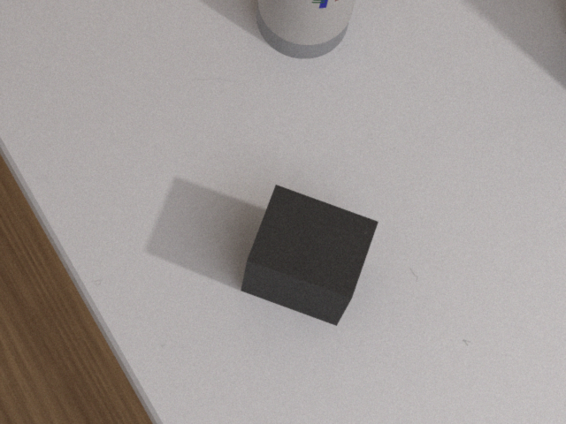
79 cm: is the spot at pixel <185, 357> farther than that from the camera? no
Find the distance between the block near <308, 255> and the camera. 49.5 cm
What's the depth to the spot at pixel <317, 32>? 55.0 cm
